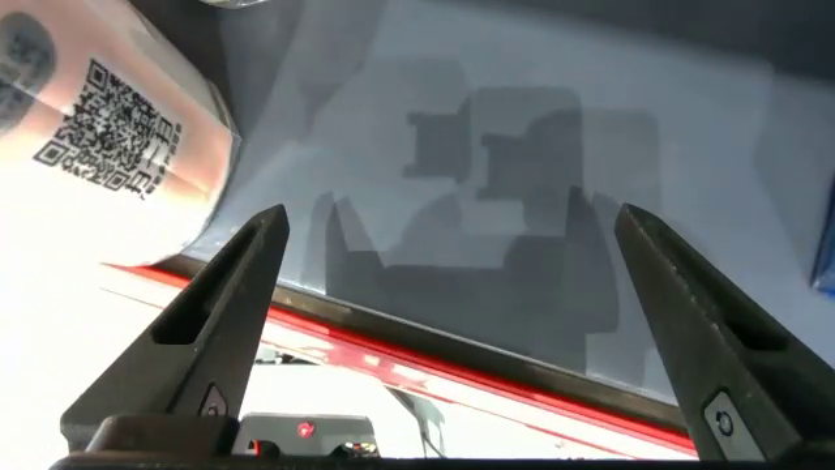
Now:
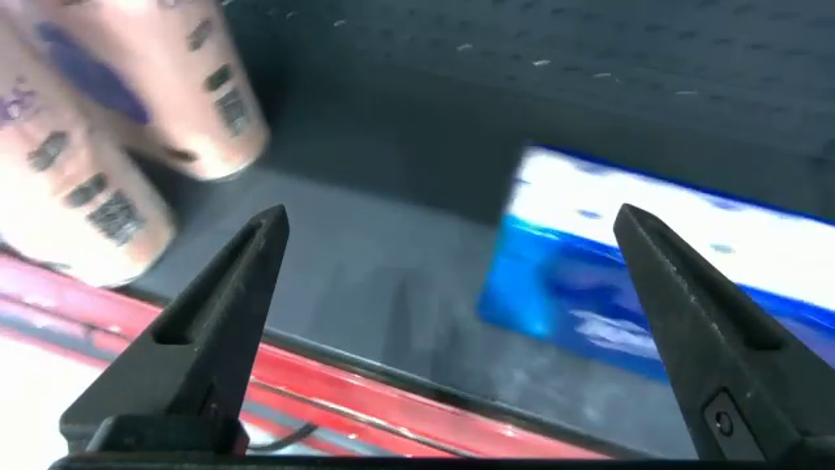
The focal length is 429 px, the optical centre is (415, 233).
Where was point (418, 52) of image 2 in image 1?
out of view
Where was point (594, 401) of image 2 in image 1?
out of view
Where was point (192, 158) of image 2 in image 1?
out of view
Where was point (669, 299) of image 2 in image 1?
on the gripper
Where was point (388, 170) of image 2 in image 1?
out of view
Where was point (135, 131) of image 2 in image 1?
out of view
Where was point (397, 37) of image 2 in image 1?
out of view
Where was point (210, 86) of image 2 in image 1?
out of view
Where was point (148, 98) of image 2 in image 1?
out of view
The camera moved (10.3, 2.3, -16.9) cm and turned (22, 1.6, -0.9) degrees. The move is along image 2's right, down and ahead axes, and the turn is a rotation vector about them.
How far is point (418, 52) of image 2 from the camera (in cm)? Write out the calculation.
Match in image 1: out of view, so can't triangulate
Depth: about 40.8 cm
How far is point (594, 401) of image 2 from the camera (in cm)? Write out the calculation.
Match in image 1: out of view, so can't triangulate
Depth: about 29.6 cm
